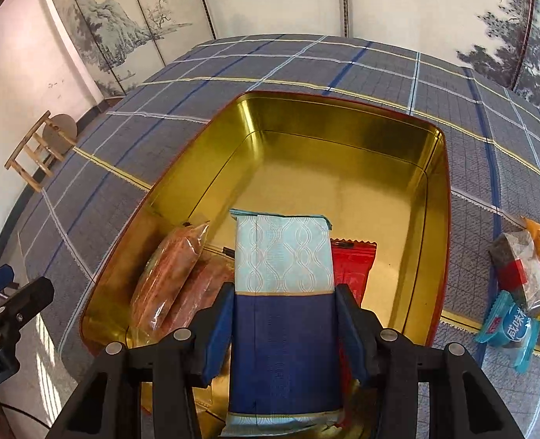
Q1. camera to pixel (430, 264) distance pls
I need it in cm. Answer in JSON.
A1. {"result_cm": 11.3}

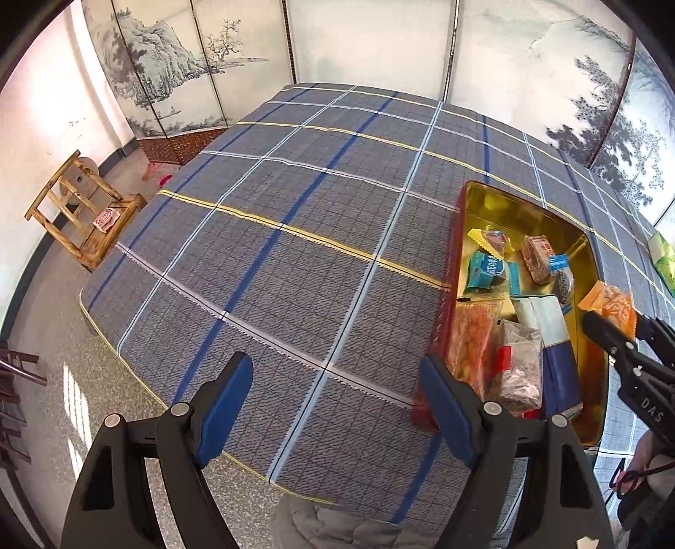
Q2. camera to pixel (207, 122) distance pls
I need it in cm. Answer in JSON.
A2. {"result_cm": 102.2}

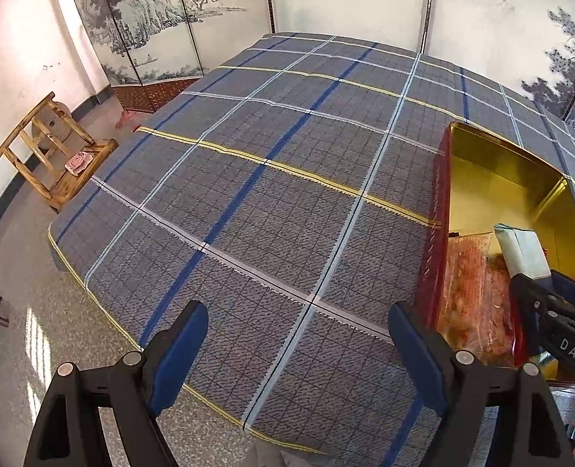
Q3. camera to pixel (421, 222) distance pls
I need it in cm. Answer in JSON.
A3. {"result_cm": 21.2}

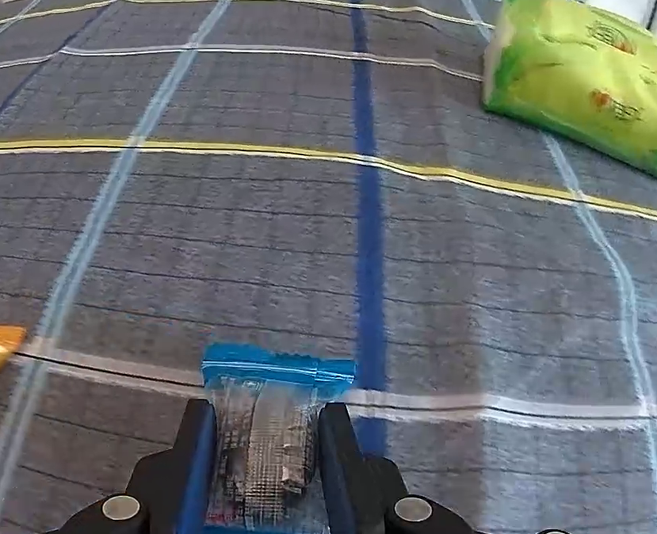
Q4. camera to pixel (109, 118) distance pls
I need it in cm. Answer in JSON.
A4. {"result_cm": 22.0}

